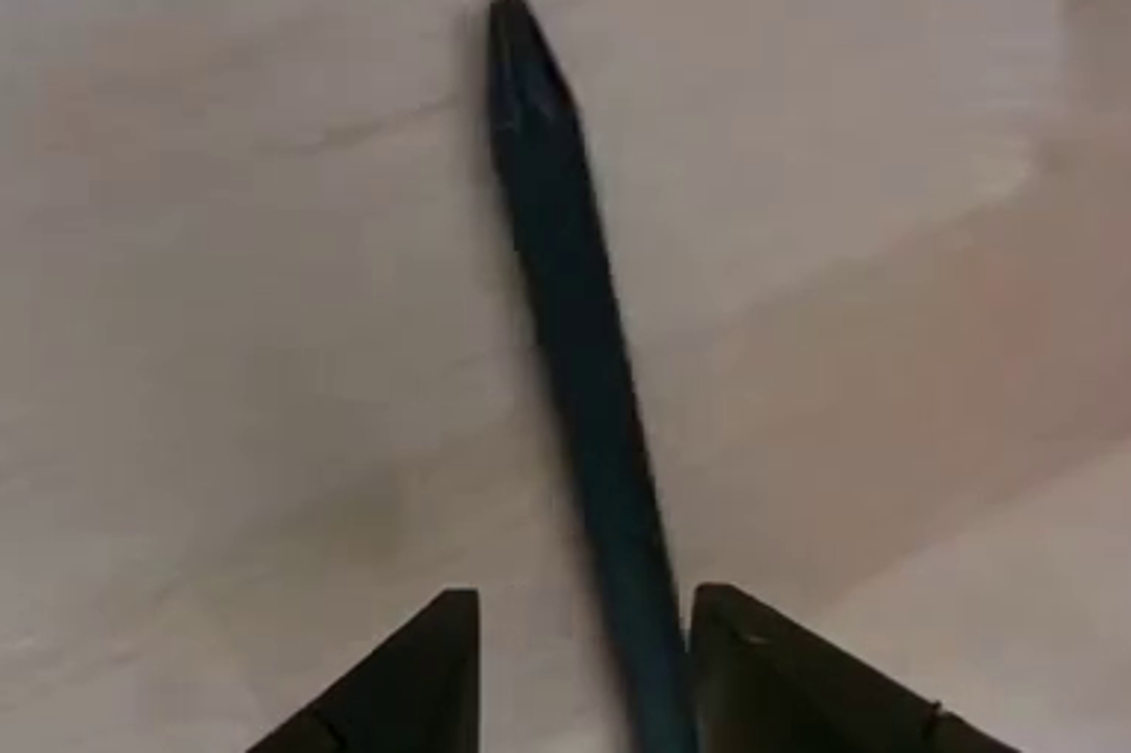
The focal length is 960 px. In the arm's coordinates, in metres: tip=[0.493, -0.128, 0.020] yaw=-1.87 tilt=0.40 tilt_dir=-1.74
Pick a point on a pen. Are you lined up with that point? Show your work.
Pen: at (592, 453)
Spot straight below the gripper: (499, 569)
Gap right in the image ≈ 0.011 m
Gap up in the image ≈ 0.017 m
Image right, in the arm's axes = (cos(yaw), sin(yaw)) = (cos(-1.87), sin(-1.87)) = (-0.295, -0.956)
Image up, in the arm's axes = (-sin(yaw), cos(yaw)) = (0.956, -0.295)
Move = gap right × image right + gap up × image up = 0.011 × (-0.295, -0.956) + 0.017 × (0.956, -0.295) = (0.013, -0.016) m
Goal = tip + move = (0.493, -0.128) + (0.013, -0.016) = (0.506, -0.144) m
Length of the move = √(0.013² + (-0.016)²) = 0.021 m
Lined up (within 0.02 m)? 0.021 ≥ 0.02, so no
